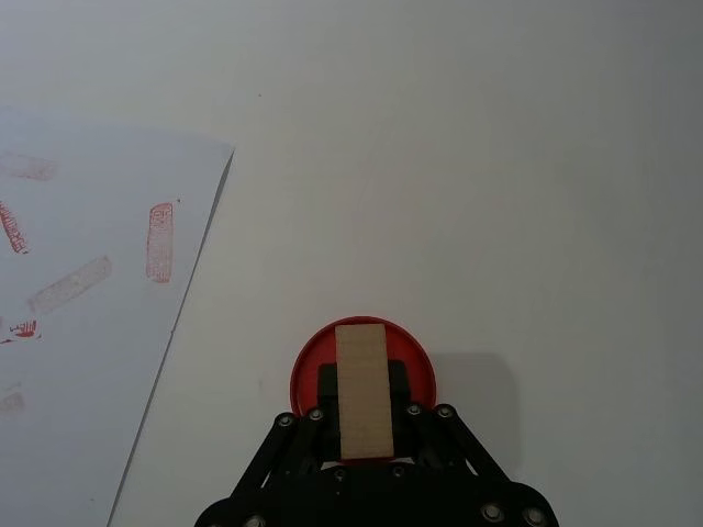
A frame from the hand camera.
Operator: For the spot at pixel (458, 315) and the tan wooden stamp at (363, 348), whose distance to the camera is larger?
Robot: the spot at pixel (458, 315)
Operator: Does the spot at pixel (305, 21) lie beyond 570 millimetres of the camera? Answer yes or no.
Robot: no
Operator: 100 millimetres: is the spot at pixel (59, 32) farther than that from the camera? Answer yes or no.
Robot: yes
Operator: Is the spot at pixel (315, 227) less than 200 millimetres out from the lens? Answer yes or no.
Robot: no
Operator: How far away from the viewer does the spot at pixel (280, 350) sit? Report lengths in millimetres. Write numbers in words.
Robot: two hundred twenty-one millimetres
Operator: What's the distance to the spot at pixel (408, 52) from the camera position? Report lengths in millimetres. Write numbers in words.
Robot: two hundred sixty-seven millimetres
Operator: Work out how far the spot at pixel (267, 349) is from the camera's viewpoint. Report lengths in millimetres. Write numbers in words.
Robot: two hundred twenty-one millimetres
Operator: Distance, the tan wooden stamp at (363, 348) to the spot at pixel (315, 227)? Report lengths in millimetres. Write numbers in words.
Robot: ninety-nine millimetres
